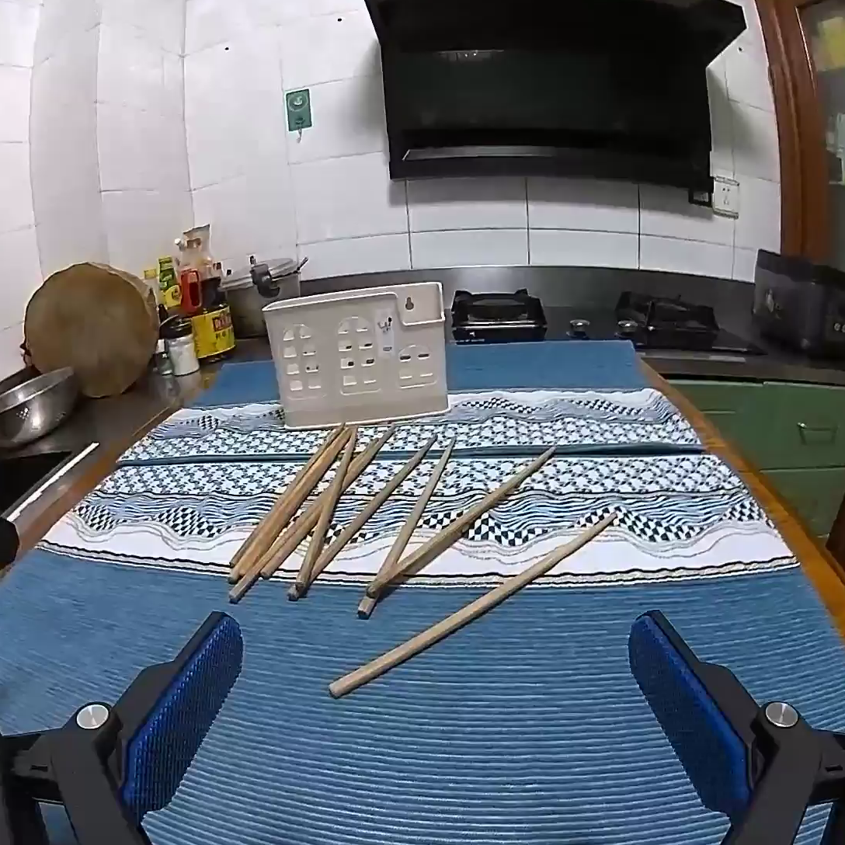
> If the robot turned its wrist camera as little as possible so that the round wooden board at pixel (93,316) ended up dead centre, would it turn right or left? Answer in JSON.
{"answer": "left"}
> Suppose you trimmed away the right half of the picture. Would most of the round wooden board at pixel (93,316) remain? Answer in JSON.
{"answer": "yes"}
